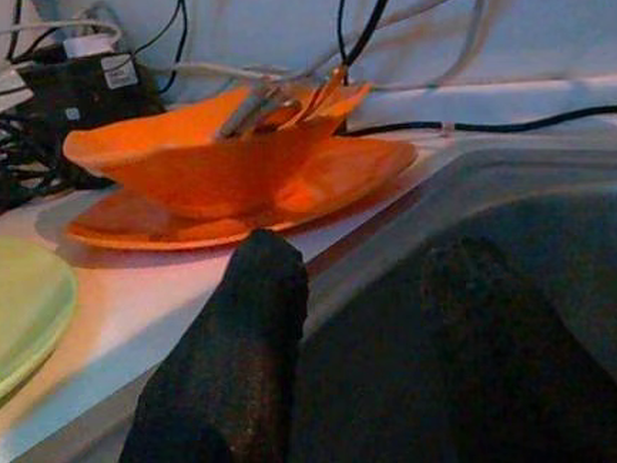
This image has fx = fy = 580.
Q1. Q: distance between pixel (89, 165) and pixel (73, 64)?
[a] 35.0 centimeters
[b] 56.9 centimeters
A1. a

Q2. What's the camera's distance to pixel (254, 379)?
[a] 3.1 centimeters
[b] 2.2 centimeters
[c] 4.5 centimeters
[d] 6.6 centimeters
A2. d

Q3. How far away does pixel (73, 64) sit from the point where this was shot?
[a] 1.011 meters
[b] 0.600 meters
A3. b

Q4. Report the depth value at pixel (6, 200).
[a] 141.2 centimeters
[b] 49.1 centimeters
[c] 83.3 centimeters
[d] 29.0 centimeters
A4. b

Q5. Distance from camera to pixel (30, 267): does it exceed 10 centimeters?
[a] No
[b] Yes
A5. b

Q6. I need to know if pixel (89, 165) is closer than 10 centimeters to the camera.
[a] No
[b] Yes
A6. a

